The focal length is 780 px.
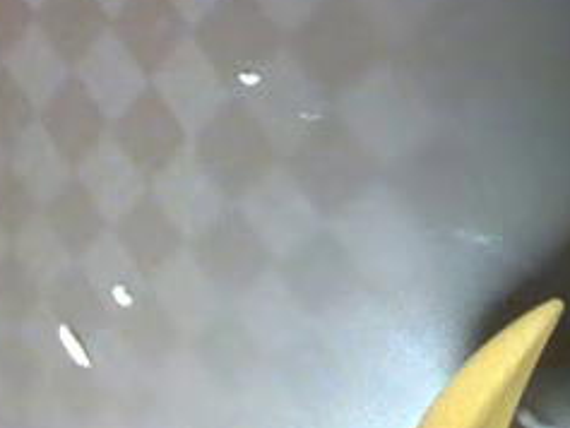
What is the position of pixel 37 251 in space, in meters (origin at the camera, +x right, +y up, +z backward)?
(-0.045, -0.007, -0.151)

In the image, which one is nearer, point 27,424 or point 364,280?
point 364,280

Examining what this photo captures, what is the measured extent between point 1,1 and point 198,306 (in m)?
0.064

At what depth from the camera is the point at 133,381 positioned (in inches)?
5.66

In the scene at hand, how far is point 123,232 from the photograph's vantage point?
13.8 cm

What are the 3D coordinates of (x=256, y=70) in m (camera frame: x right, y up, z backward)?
(-0.004, 0.021, -0.117)

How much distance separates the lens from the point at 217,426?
0.440 feet

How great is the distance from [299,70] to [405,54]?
1.7 cm

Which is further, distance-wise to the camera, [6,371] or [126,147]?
[6,371]

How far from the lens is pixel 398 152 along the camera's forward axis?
0.350 feet

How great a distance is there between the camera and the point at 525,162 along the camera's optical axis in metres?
0.097

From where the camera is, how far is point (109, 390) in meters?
0.148

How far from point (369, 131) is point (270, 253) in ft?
0.085

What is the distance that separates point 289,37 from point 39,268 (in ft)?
0.230

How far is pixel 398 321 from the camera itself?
11.1 cm

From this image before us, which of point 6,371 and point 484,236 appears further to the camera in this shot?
point 6,371

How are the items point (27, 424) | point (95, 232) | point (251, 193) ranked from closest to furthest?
point (251, 193) < point (95, 232) < point (27, 424)

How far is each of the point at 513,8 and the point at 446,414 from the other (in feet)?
0.164

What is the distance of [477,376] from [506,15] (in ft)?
0.146

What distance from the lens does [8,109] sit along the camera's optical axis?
0.488 ft

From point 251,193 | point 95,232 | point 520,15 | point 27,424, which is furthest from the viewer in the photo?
point 27,424

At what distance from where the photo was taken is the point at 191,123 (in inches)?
4.95

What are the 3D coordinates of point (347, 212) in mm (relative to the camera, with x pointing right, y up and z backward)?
(9, 0, -113)
